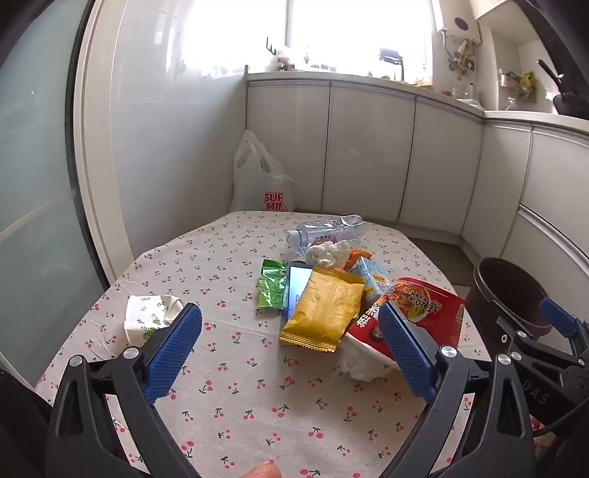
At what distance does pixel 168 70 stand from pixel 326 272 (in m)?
0.666

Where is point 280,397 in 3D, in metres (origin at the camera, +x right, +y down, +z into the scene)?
(-0.010, 0.155, 0.192)

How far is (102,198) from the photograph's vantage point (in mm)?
271

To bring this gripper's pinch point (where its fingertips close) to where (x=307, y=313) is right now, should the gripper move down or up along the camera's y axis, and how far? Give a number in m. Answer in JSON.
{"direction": "down", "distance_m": 0.039}

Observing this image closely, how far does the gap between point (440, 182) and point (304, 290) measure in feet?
3.325

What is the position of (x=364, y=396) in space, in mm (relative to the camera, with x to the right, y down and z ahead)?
(79, 161, 190)

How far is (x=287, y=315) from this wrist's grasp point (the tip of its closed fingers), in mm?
129

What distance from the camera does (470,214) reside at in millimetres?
891

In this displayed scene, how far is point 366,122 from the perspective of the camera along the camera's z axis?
868 mm

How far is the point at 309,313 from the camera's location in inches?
9.20

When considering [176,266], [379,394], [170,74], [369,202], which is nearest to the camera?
[379,394]

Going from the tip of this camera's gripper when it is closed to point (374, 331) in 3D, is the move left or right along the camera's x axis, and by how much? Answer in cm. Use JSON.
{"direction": "right", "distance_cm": 8.2}

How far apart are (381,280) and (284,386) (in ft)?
0.658

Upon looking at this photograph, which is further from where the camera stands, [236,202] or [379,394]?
[236,202]

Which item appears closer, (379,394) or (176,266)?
(379,394)

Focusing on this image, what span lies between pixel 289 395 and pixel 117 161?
55.3cm

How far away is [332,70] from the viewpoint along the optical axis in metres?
1.217

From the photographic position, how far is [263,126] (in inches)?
38.32

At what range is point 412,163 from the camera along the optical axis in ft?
2.948

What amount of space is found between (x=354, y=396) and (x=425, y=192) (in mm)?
1043

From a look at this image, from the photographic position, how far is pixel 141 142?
43.7cm

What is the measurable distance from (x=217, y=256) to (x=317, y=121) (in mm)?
806

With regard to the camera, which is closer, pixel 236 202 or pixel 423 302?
pixel 423 302

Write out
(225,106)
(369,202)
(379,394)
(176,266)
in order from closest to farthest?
1. (379,394)
2. (176,266)
3. (225,106)
4. (369,202)

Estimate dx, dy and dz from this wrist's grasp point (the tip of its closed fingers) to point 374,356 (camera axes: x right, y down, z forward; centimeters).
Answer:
(8.1, 7.3, 5.7)

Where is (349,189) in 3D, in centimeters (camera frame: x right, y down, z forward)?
(28.4, -26.2, 103.6)

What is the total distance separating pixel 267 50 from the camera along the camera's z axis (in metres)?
0.993
